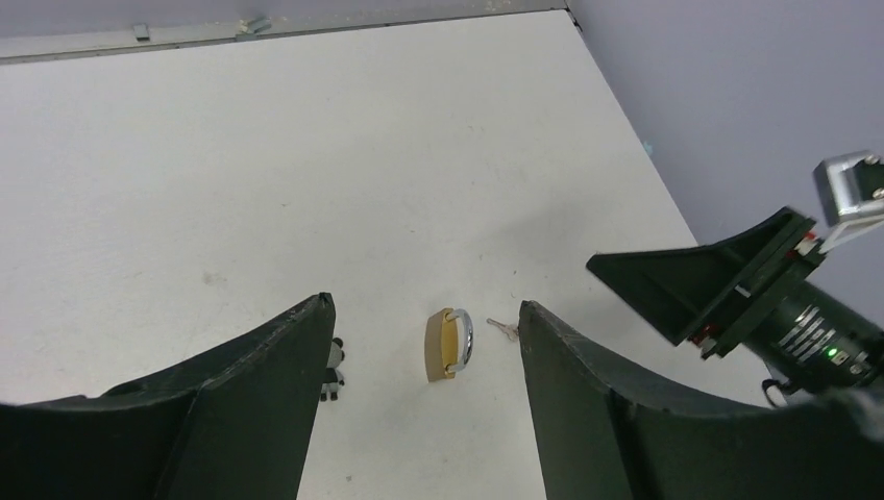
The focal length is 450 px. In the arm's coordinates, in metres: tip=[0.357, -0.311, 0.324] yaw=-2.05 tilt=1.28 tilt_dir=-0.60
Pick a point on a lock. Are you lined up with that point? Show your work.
Lock: at (446, 354)
Where the gripper would land if lowered vertically: (315, 386)
Offset right in the picture ~ 0.110 m
Offset up in the picture ~ 0.028 m
Picture right, in the arm's axes = (cos(yaw), sin(yaw)) = (cos(-2.05), sin(-2.05)) = (-0.461, -0.887)
Picture up, in the arm's axes = (-sin(yaw), cos(yaw)) = (0.887, -0.461)
Move = offset right * picture right + offset up * picture up = 0.110 * (-0.461, -0.887) + 0.028 * (0.887, -0.461) = (-0.026, -0.110) m
Target = tip + move = (0.357, -0.311) + (-0.026, -0.110) = (0.331, -0.421) m
Distance to move = sqrt((-0.026)**2 + (-0.110)**2) = 0.113 m
Lined up (within 0.02 m)? 0.113 >= 0.02, so no
